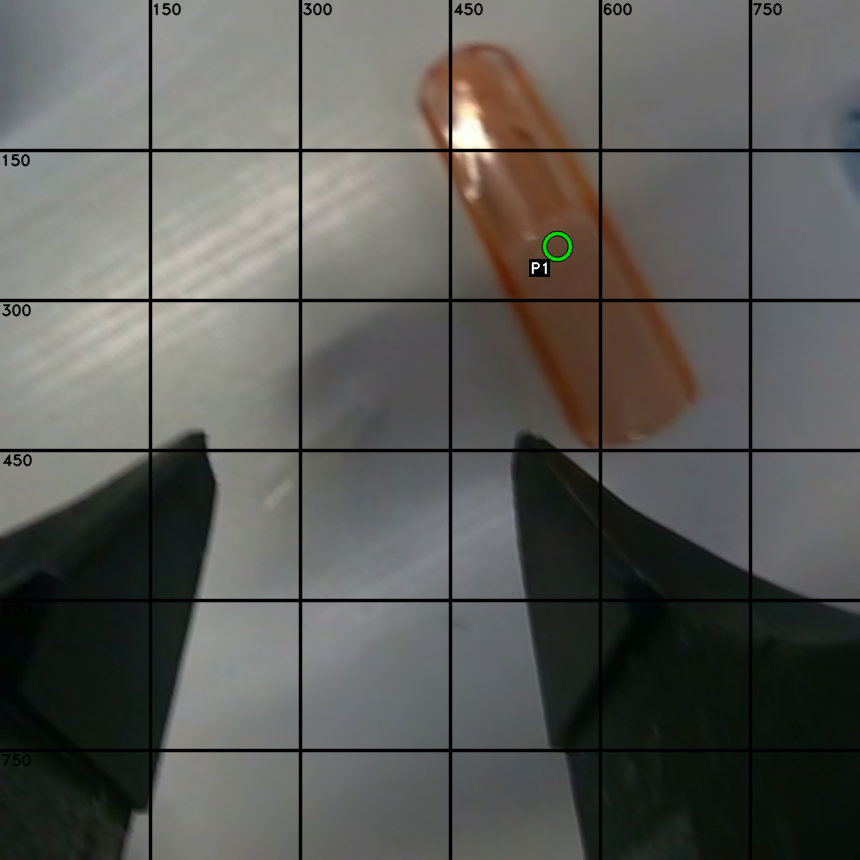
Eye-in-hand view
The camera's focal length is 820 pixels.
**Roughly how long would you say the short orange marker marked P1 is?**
8.4 centimetres

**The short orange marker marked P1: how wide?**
2.4 centimetres

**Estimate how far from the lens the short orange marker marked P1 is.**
15.8 centimetres

